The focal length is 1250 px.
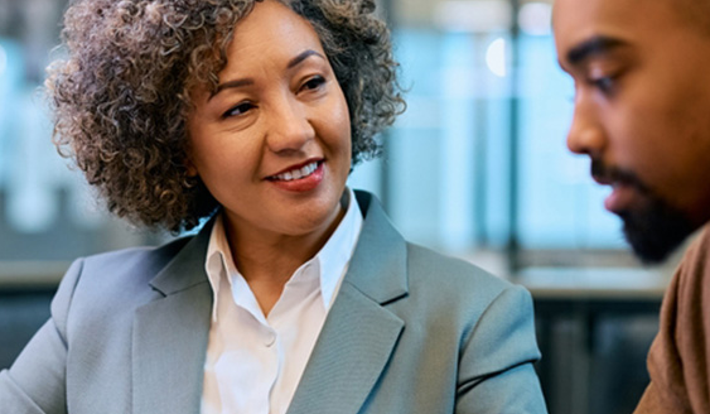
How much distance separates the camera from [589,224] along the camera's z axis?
401 centimetres

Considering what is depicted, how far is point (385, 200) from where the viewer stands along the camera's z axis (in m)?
4.18

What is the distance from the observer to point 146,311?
1.62 meters

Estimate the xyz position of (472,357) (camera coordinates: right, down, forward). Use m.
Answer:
(0.14, 0.18, 1.51)

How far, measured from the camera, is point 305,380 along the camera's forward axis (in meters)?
1.49

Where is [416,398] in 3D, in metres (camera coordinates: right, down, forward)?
(0.07, 0.23, 1.49)

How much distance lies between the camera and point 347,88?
69.7 inches

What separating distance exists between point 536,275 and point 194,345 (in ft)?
8.44

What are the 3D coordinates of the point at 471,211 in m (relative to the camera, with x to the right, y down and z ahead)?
(0.38, 0.02, 4.12)

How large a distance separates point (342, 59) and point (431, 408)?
1.72ft

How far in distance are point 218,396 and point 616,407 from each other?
269 centimetres

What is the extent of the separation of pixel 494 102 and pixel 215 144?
2.57 metres

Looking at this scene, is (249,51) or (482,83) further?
(482,83)

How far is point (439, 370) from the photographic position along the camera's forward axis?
150 cm

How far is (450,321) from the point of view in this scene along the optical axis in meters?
1.54

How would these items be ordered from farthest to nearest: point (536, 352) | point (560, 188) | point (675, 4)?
point (560, 188)
point (536, 352)
point (675, 4)

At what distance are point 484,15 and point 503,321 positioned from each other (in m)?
2.69

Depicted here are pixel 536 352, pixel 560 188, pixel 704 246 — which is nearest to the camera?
pixel 704 246

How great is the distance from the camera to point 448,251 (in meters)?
4.18

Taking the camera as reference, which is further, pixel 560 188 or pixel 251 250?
pixel 560 188

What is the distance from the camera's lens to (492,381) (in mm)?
1500

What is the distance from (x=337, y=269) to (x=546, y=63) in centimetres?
259

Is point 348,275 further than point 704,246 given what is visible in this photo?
Yes
